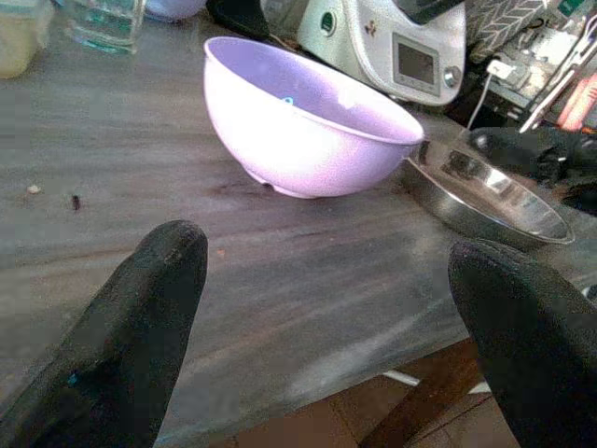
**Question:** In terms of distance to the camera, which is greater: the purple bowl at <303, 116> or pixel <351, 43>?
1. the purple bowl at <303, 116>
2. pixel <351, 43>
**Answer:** 2

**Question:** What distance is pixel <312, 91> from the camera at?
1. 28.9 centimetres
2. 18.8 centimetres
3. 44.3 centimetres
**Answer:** 1

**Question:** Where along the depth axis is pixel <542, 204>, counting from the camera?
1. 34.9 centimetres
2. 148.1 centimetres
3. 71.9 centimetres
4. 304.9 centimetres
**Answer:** 1

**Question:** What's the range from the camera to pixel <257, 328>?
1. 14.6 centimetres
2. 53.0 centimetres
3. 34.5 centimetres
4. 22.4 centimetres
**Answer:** 1

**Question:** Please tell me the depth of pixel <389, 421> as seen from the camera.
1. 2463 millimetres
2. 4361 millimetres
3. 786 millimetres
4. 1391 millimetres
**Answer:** 3

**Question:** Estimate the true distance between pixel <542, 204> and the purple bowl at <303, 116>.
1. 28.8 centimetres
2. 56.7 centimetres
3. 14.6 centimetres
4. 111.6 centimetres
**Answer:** 1

